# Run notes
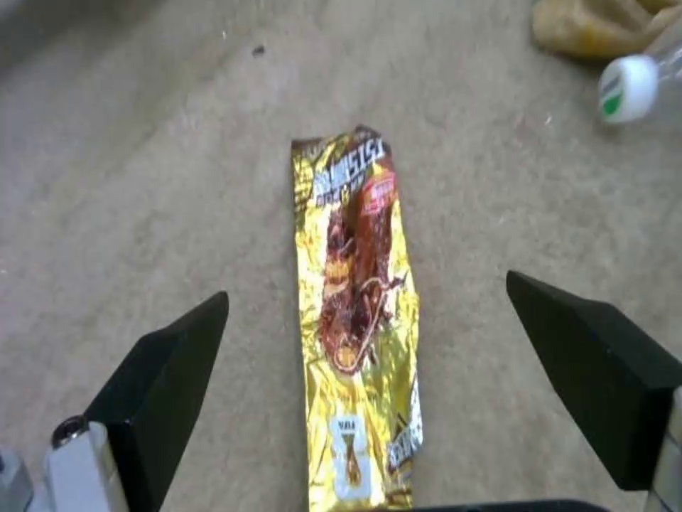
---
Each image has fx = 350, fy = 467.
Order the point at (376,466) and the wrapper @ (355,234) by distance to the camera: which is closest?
The point at (376,466)
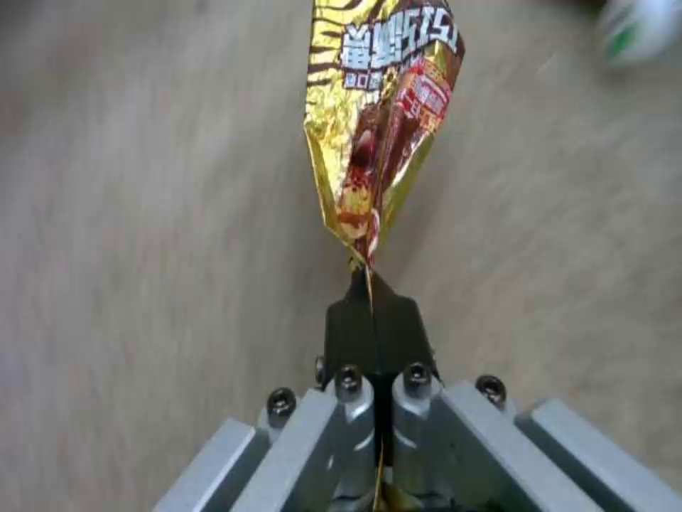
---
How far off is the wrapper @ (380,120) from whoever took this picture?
12.3 cm
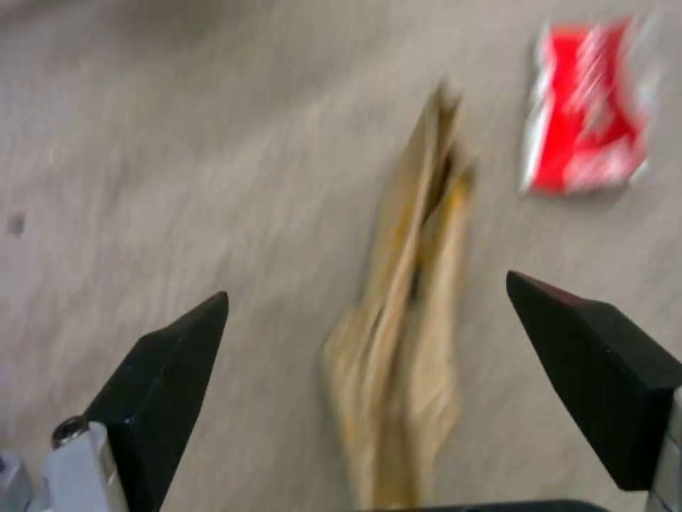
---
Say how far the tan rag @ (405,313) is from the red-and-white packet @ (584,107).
21.7 cm
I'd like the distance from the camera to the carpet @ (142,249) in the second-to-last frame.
17.5 cm
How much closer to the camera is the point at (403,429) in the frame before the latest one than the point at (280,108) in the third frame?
21.2 cm
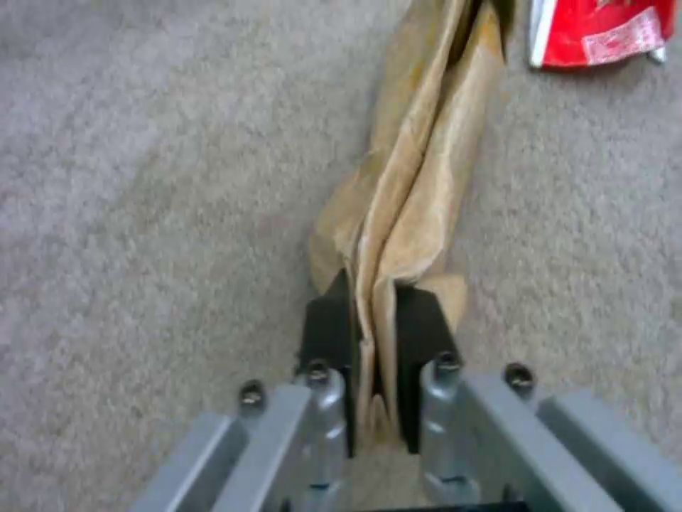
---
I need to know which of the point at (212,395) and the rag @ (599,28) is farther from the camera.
The rag @ (599,28)
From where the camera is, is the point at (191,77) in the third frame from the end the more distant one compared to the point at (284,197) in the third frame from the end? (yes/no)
Yes
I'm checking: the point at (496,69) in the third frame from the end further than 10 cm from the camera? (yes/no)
Yes
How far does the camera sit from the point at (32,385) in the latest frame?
13.4 cm
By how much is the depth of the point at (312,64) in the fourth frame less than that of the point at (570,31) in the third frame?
11.4 cm
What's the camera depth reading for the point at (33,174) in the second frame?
19.8 cm
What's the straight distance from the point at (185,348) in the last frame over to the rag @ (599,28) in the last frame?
27.4 cm
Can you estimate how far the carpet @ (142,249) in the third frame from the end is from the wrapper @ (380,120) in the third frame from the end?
12.9 cm
